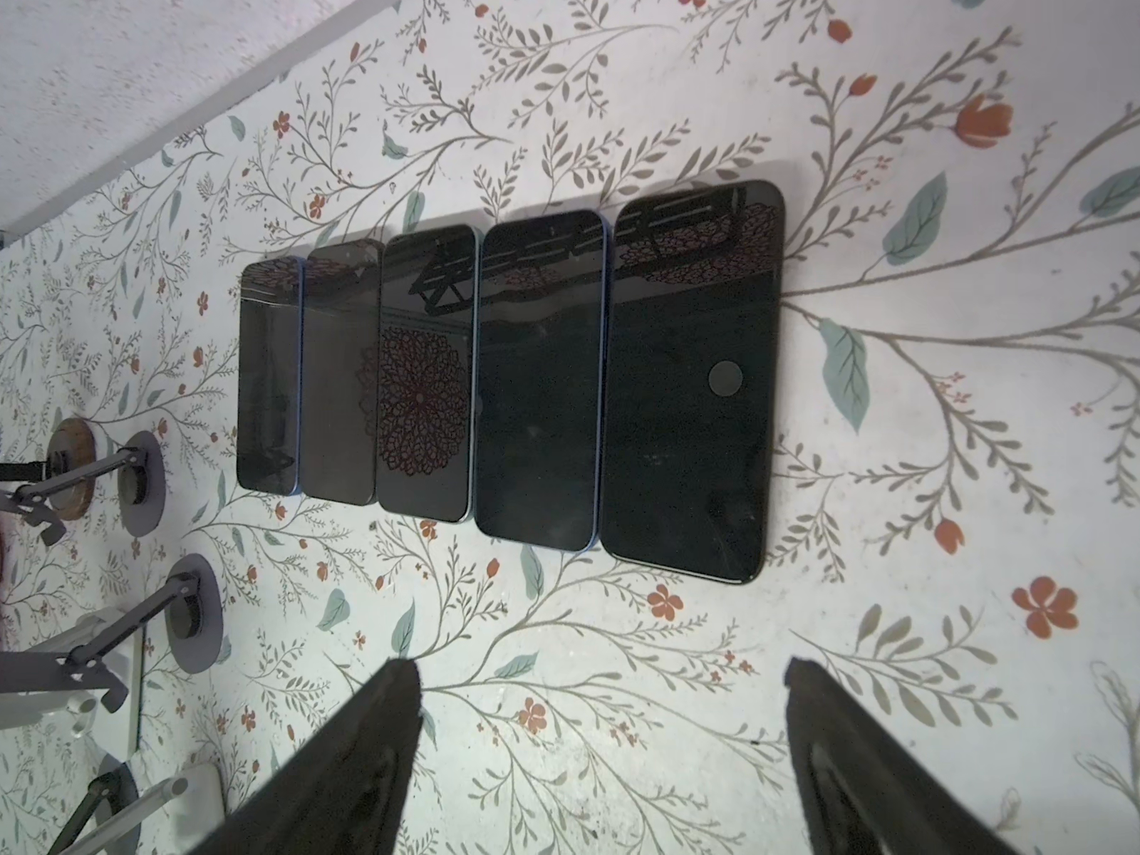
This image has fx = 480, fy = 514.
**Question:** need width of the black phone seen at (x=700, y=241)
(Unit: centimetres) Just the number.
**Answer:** 7.0

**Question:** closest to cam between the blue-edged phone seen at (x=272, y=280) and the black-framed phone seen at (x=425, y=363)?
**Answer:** black-framed phone

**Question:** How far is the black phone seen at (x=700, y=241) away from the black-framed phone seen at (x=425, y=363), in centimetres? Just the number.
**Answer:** 15.7

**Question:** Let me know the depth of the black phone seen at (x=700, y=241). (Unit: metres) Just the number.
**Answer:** 0.197

